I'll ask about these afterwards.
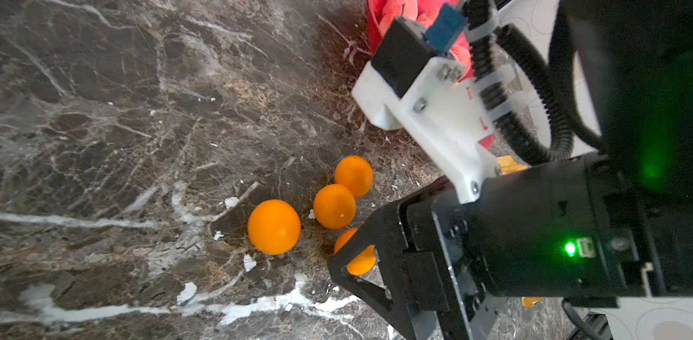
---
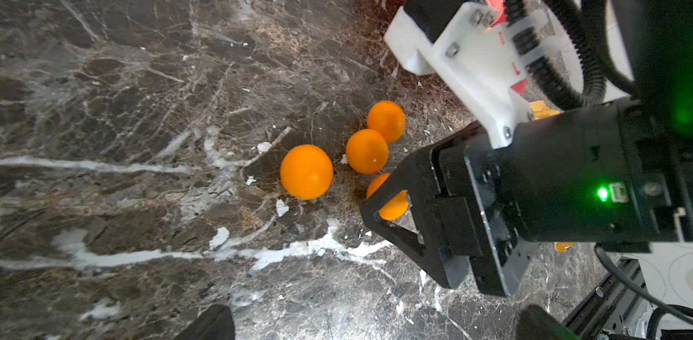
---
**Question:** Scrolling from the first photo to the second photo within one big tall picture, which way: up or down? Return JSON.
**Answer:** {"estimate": "down"}

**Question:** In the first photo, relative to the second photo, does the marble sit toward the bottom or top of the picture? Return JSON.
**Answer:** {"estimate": "bottom"}

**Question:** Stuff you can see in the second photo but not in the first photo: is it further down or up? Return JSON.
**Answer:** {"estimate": "down"}

